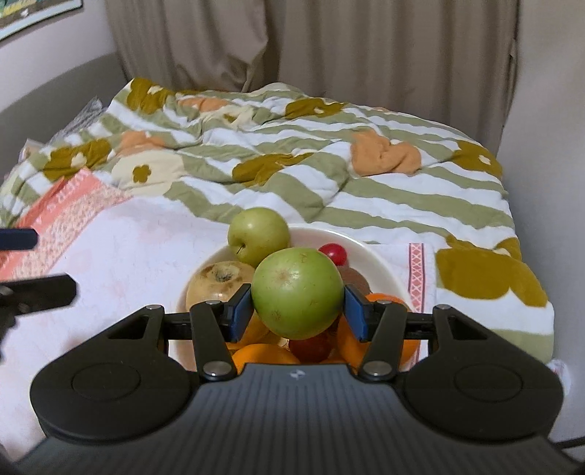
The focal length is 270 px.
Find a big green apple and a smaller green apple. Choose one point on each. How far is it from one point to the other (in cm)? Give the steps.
Big green apple: at (298, 292), depth ≈ 11.9 cm
Smaller green apple: at (259, 236), depth ≈ 22.1 cm
Offset in the image plane ≈ 3.7 cm
Depth offset = 22.1 − 11.9 = 10.2 cm
Straight-line distance = √(offset in the image plane² + depth offset²) = √(3.7² + 10.2²) = 10.9 cm
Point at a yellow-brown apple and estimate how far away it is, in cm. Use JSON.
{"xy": [219, 280], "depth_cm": 19.1}
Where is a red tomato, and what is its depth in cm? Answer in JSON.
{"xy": [311, 349], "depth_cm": 17.4}
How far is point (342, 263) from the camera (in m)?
0.247
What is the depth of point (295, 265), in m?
0.125
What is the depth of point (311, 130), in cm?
88.2
